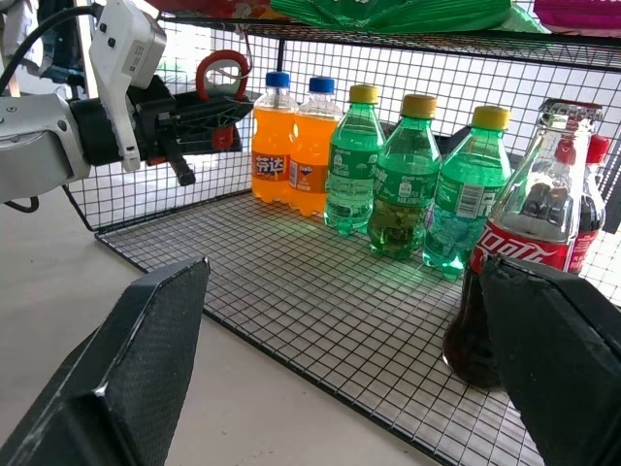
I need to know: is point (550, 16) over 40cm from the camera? nope
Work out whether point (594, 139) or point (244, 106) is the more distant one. point (244, 106)
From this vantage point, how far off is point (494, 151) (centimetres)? 32.1cm
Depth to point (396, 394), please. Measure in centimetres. 24.3cm
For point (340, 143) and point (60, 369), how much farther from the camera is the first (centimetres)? 33.8cm
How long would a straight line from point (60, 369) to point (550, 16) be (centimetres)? 22.0cm
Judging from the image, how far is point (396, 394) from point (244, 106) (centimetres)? 24.6cm
